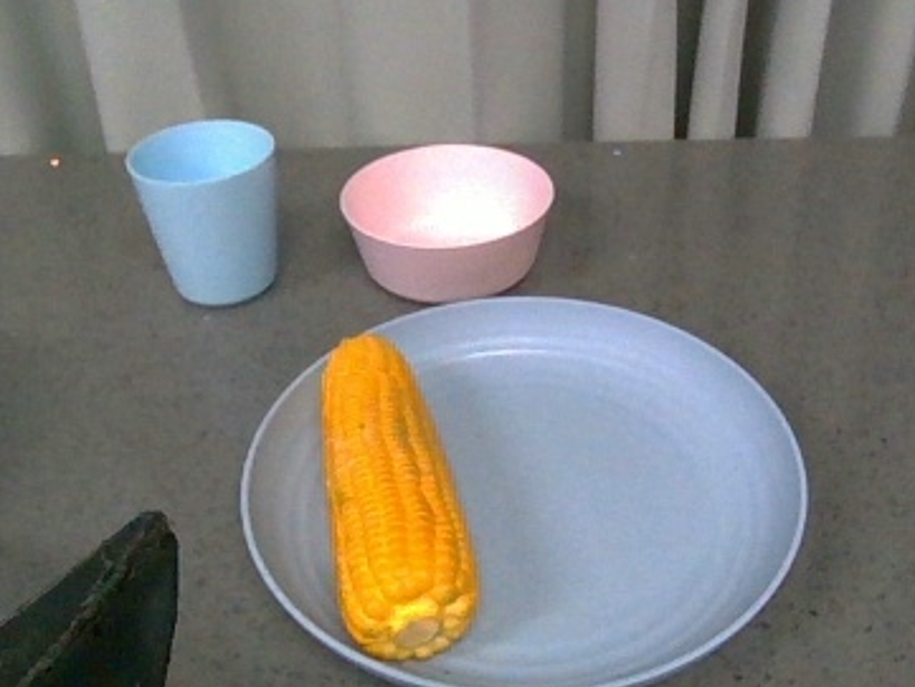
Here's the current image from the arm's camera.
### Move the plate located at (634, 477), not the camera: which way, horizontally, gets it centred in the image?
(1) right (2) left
(2) left

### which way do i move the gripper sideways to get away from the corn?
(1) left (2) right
(2) right

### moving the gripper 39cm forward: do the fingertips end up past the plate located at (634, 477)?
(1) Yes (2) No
(1) Yes

